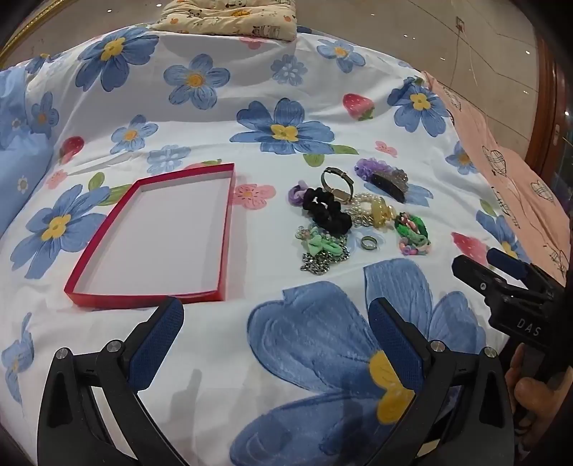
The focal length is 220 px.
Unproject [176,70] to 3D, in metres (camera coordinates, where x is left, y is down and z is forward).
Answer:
(0.266, -0.441, 0.420)

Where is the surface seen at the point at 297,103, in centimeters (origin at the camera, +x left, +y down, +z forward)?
(-6.2, -39.3, 57.3)

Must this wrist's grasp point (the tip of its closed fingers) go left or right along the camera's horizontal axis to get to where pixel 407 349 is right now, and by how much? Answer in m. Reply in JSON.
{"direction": "right", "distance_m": 0.051}

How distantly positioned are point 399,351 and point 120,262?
0.311 m

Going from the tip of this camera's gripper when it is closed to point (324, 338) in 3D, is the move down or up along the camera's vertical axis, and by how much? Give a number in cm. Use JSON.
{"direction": "down", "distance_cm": 4.9}

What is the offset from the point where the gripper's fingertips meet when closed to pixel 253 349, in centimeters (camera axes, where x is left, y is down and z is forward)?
(1.8, 5.3, 2.5)

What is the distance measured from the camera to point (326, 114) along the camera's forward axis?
0.597 meters

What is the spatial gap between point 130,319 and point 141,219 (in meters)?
0.213

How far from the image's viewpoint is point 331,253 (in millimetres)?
241

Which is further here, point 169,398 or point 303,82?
point 303,82

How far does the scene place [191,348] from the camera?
147mm

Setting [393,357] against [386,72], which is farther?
[386,72]

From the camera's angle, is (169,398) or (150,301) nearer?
(169,398)

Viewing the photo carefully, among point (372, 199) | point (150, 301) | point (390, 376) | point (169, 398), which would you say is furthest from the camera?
point (372, 199)

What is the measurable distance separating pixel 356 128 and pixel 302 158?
304 millimetres

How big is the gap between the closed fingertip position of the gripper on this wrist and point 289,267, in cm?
11.6

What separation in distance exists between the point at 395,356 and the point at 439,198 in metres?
0.467

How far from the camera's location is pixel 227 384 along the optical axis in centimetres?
13.3

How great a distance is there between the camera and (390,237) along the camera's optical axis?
289 mm

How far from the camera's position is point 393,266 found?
0.213 m

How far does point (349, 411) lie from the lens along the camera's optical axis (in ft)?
0.386

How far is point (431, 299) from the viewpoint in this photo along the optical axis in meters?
0.193

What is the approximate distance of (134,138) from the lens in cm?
45.8

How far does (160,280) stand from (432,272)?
32.2 cm

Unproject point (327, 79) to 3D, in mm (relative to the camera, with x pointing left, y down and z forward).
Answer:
(-162, -492, 553)

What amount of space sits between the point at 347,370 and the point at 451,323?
0.459 feet

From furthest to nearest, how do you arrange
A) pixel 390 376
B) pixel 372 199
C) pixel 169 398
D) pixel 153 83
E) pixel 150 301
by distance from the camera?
pixel 153 83, pixel 372 199, pixel 150 301, pixel 390 376, pixel 169 398
